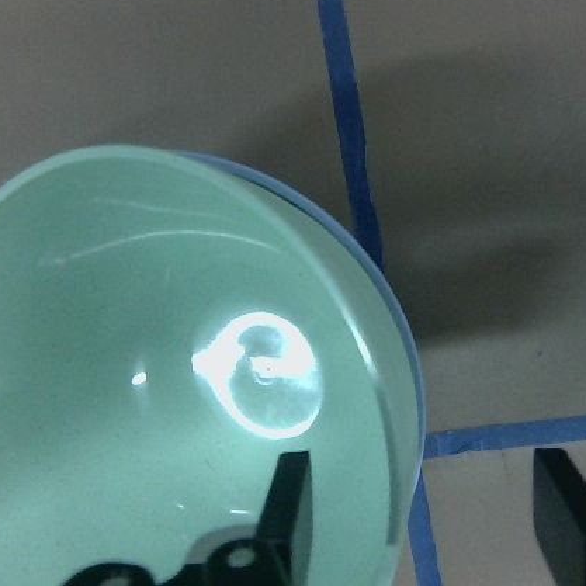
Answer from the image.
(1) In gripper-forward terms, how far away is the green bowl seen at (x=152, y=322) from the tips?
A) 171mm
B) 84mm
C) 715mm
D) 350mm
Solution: B
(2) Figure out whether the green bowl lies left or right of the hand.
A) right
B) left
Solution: B
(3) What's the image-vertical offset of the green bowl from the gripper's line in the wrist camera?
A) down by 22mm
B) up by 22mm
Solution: B
